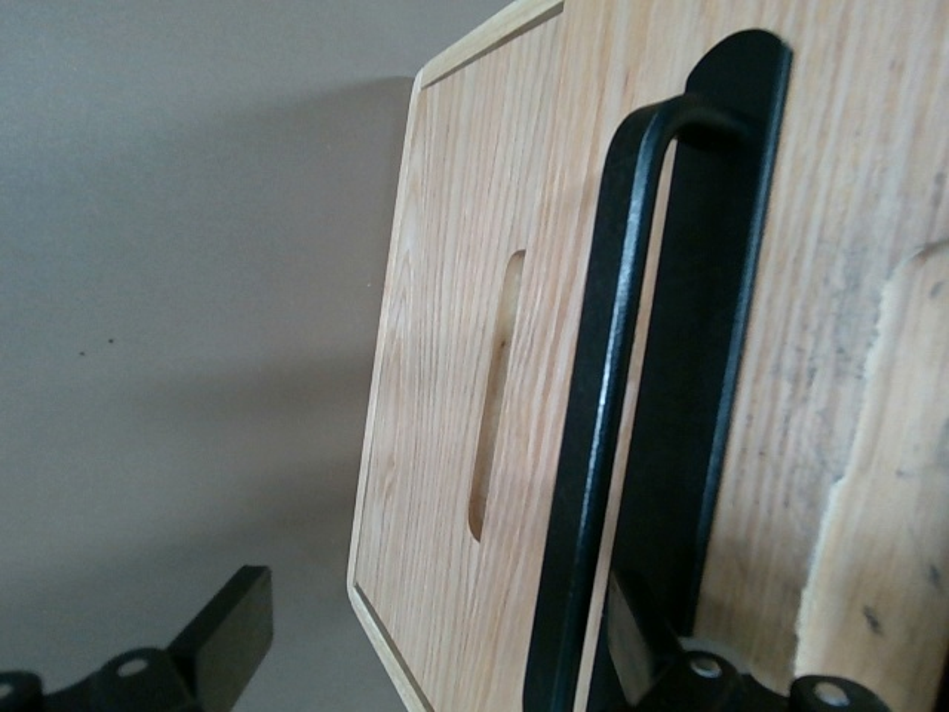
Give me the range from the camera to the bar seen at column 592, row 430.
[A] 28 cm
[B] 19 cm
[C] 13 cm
[C] 13 cm
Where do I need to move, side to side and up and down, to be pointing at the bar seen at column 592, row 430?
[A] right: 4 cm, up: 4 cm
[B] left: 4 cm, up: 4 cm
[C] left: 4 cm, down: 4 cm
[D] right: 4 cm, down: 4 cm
[A] right: 4 cm, up: 4 cm
